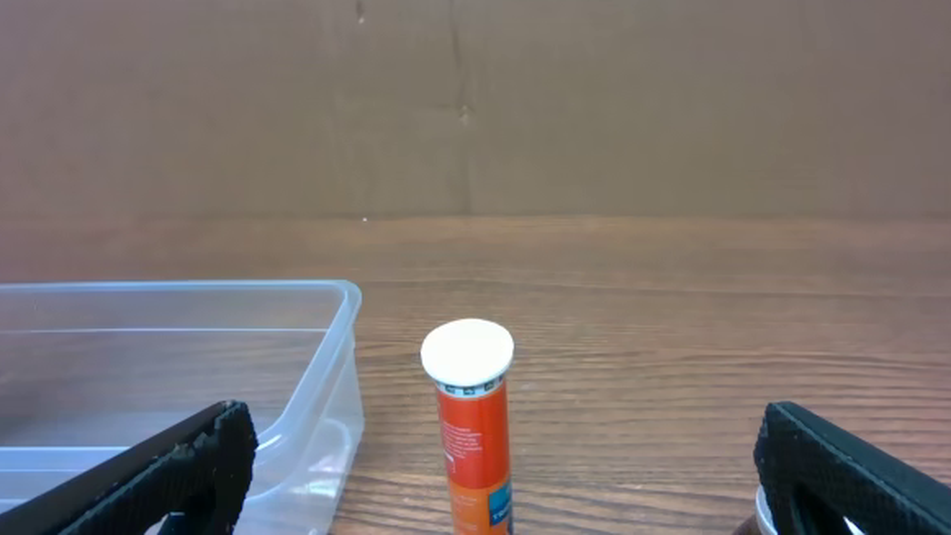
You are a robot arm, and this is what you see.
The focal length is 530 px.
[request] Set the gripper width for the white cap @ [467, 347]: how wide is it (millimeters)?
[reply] 33 mm
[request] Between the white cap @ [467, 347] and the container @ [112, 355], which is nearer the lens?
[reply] the white cap
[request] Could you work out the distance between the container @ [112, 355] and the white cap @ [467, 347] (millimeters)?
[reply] 306 mm
